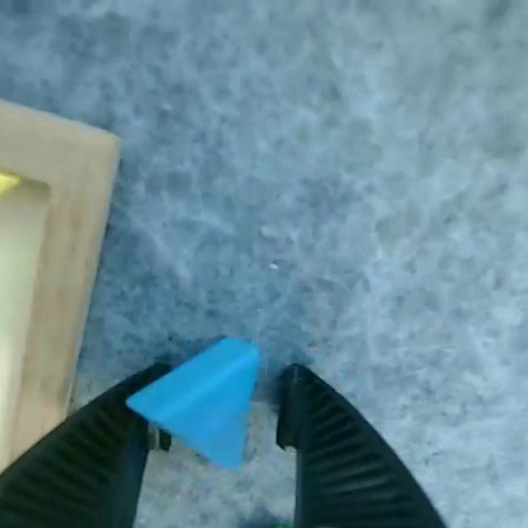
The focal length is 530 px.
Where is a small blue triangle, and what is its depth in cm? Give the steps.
Position in the image: (199, 403)
Opposite edges: (179, 438), (243, 340)
Size in pixels = √((243 - 179)² + (438 - 340)²) = 117 px
True size ≈ 2.4 cm
Depth = focal length · true size / size in pixels = 530 · 2.4 / 117 = 10.9 cm
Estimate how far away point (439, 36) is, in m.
0.089
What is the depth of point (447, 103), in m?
0.094
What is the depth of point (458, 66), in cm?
9.1
